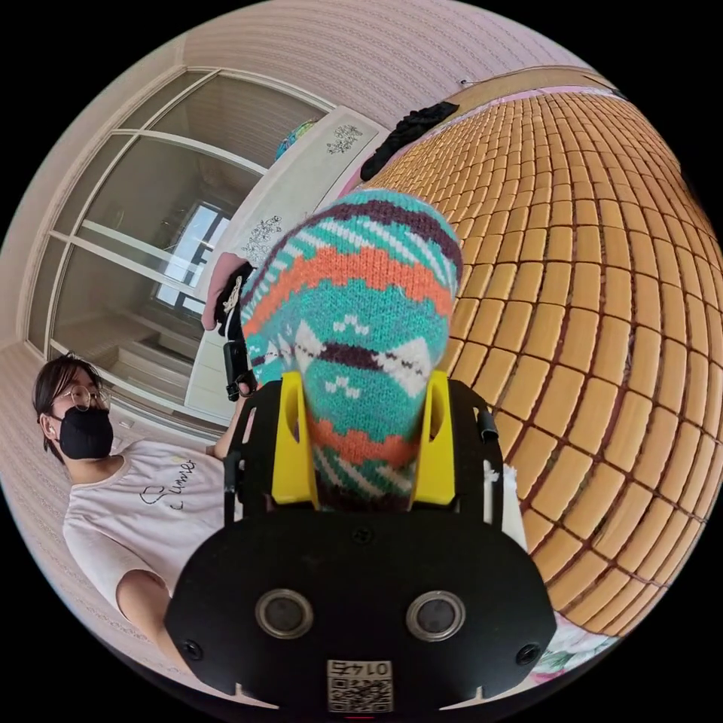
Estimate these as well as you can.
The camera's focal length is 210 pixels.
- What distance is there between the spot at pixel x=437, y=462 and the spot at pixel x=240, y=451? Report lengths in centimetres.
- I get 7.2 centimetres.
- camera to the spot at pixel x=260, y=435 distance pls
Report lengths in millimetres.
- It's 75 millimetres away.
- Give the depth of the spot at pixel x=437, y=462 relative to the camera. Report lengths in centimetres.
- 6.7 centimetres.
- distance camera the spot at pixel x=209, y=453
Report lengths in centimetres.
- Looks like 46.1 centimetres.
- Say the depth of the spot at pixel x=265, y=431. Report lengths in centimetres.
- That's 7.7 centimetres.
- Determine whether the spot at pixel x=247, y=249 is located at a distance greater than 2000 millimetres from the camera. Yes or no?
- no
